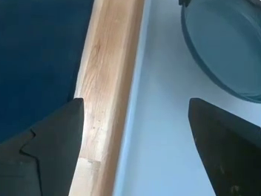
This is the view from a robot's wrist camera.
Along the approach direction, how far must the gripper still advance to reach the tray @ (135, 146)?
15.0 centimetres
